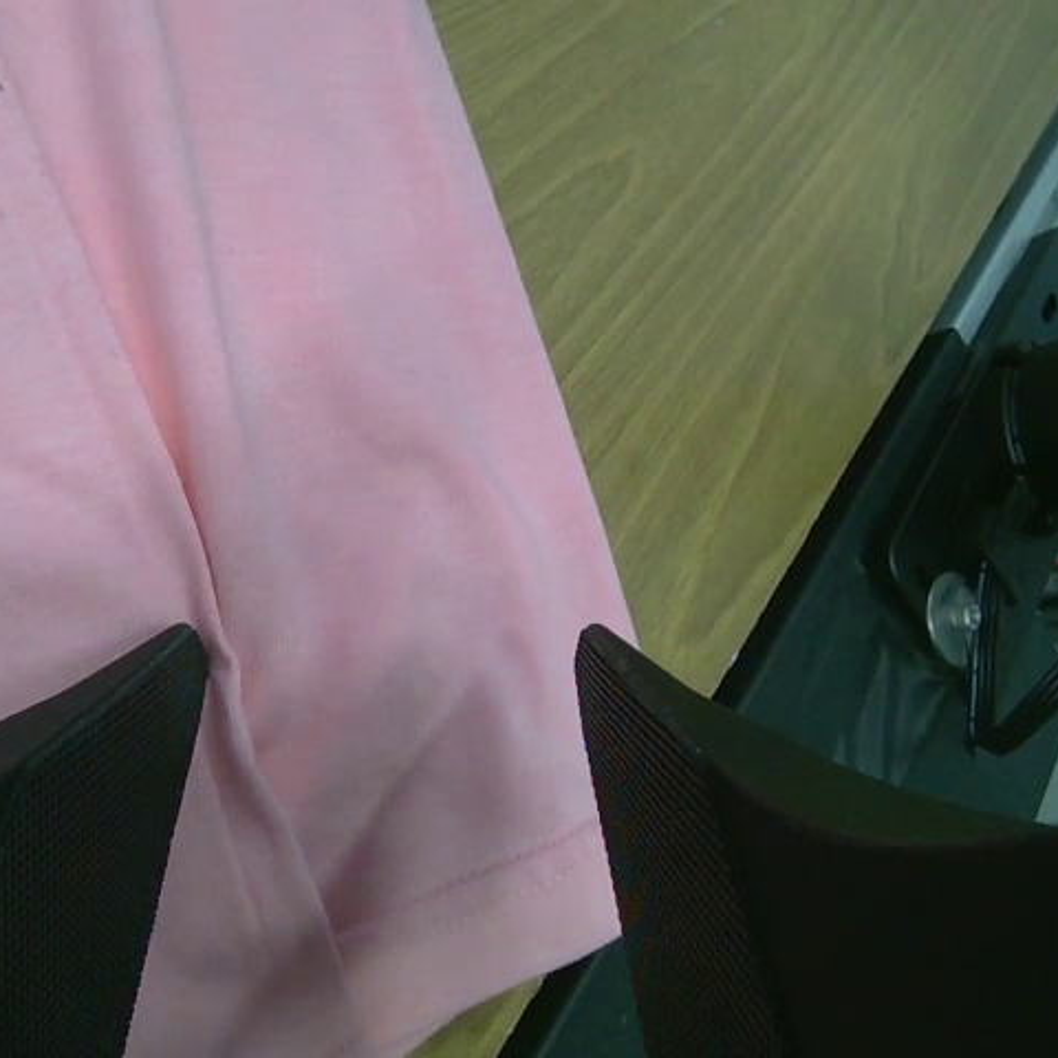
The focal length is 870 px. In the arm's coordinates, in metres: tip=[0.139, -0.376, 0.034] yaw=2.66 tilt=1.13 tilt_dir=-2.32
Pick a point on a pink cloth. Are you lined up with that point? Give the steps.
Pink cloth: at (122, 329)
Spot straight below the gripper: (333, 653)
Offset right in the picture ≈ -0.043 m
Offset up in the picture ≈ 0.058 m
Picture right, in the arm's axes = (cos(yaw), sin(yaw)) = (cos(2.66), sin(2.66)) = (-0.886, 0.463)
Picture up, in the arm's axes = (-sin(yaw), cos(yaw)) = (-0.463, -0.886)
Move = offset right * picture right + offset up * picture up = -0.043 * (-0.886, 0.463) + 0.058 * (-0.463, -0.886) = (0.011, -0.071) m
Goal = tip + move = (0.139, -0.376) + (0.011, -0.071) = (0.150, -0.447) m
Distance to move = sqrt(0.011^2 + (-0.071)^2) = 0.072 m
Lined up (within 0.02 m)? 0.072 >= 0.02, so no
